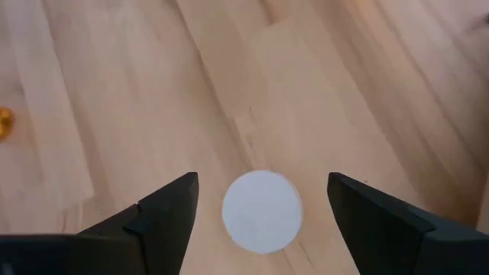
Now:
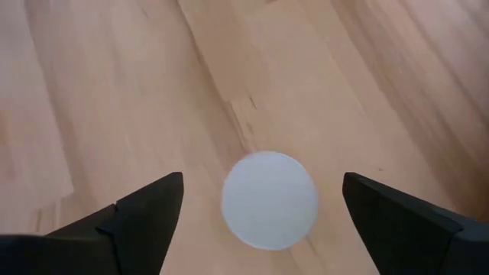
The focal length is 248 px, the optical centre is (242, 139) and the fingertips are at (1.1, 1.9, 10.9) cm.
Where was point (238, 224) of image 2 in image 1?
[236, 231]
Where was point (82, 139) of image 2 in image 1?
[101, 147]
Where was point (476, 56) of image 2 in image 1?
[456, 80]
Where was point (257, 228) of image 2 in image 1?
[251, 234]
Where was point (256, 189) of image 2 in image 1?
[252, 203]
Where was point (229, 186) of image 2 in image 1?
[229, 196]
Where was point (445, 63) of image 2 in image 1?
[428, 85]
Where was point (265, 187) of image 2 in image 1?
[260, 201]
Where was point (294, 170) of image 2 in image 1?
[284, 187]
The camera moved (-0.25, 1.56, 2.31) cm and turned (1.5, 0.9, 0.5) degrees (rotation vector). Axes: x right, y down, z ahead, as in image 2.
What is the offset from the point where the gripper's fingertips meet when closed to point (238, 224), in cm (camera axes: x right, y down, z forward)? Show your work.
Match in image 1: (236, 231)
Lens distortion: small
Corrected for the turn = (236, 231) rotated by (-1.5, -0.9, -0.5) degrees = (233, 239)
Disparity in y = 239 - 224 = 15 px
Pixels from centre = 239 - 139 = 100 px
Depth = (focal length * move down - pixels from centre * move ahead) / disparity = (248 * 1.56 - 100 * 2.31) / 15 = (386.88 - 231) / 15 = 155.88 / 15 = 10.4 cm
Right of the camera = (x - centre x) * depth / focal length = (238 - 242) * 10.4 / 248 = -0.2 cm
Down from the camera = (y - centre y) * depth / focal length = (224 - 139) * 10.4 / 248 = 3.6 cm
From the fingertips = (right, down, depth) - fingertips = (-0.2, 3.6, 10.4) - (1.1, 1.9, 10.9) = (-1.3, 1.7, -0.5) cm
Would closing now pinch that exact spot? maybe
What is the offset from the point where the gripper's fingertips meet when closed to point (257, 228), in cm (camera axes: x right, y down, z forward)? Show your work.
Match in image 1: (251, 234)
Lens distortion: small, but there's too little parallax to triangulate reliably
Depth ~ 11.1 cm
Right of the camera = (x - centre x) * depth / focal length = (257 - 242) * 11.1 / 248 = 0.7 cm
Down from the camera = (y - centre y) * depth / focal length = (228 - 139) * 11.1 / 248 = 4.0 cm
From the fingertips = (right, down, depth) - fingertips = (0.7, 4.0, 11.1) - (1.1, 1.9, 10.9) = (-0.4, 2.1, 0.2) cm
Would closing now pinch that exact spot? no
